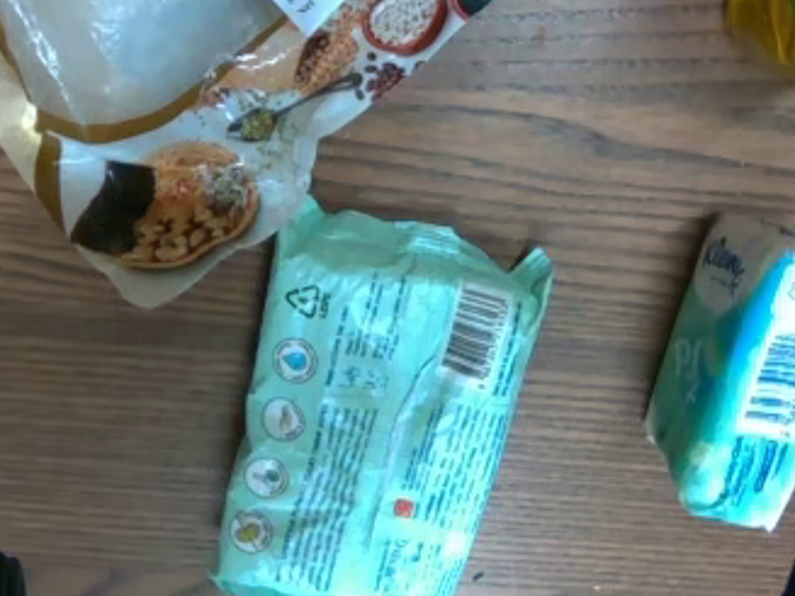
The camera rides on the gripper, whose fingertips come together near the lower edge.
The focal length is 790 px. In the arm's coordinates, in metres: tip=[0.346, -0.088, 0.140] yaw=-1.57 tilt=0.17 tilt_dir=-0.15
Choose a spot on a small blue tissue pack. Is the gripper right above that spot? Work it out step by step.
Small blue tissue pack: at (784, 295)
Where the gripper would land: (379, 301)
Error right in the image ≈ 0.096 m
Error up in the image ≈ 0.010 m
Image right, in the arm's axes = (cos(yaw), sin(yaw)) = (cos(-1.57), sin(-1.57)) = (0.001, -1.000)
Image up, in the arm's axes = (-sin(yaw), cos(yaw)) = (1.000, 0.001)
Move = error right · image right + error up · image up = 0.096 · (0.001, -1.000) + 0.010 · (1.000, 0.001) = (0.010, -0.096) m
New position = tip + move = (0.346, -0.088) + (0.010, -0.096) = (0.356, -0.184) m
Length of the move = √(0.010² + (-0.096)²) = 0.097 m
Lined up (within 0.02 m)? 0.097 ≥ 0.02, so no
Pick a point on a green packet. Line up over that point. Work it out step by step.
Green packet: at (399, 322)
Where the gripper would land: (379, 301)
Error right in the image ≈ 0.006 m
Error up in the image ≈ -0.006 m
Image right, in the arm's axes = (cos(yaw), sin(yaw)) = (cos(-1.57), sin(-1.57)) = (0.001, -1.000)
Image up, in the arm's axes = (-sin(yaw), cos(yaw)) = (1.000, 0.001)
Move = error right · image right + error up · image up = 0.006 · (0.001, -1.000) + (-0.006) · (1.000, 0.001) = (-0.006, -0.006) m
New position = tip + move = (0.346, -0.088) + (-0.006, -0.006) = (0.340, -0.094) m
Length of the move = √((-0.006)² + (-0.006)²) = 0.008 m
Already lined up (within 0.02 m)? 0.008 < 0.02, so yes
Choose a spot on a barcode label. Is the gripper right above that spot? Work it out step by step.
Barcode label: at (480, 327)
Where the gripper would land: (379, 301)
Error right in the image ≈ 0.028 m
Error up in the image ≈ -0.008 m
Image right, in the arm's axes = (cos(yaw), sin(yaw)) = (cos(-1.57), sin(-1.57)) = (0.001, -1.000)
Image up, in the arm's axes = (-sin(yaw), cos(yaw)) = (1.000, 0.001)
Move = error right · image right + error up · image up = 0.028 · (0.001, -1.000) + (-0.008) · (1.000, 0.001) = (-0.008, -0.028) m
New position = tip + move = (0.346, -0.088) + (-0.008, -0.028) = (0.338, -0.116) m
Length of the move = √((-0.008)² + (-0.028)²) = 0.029 m
Lined up (within 0.02 m)? 0.029 ≥ 0.02, so no
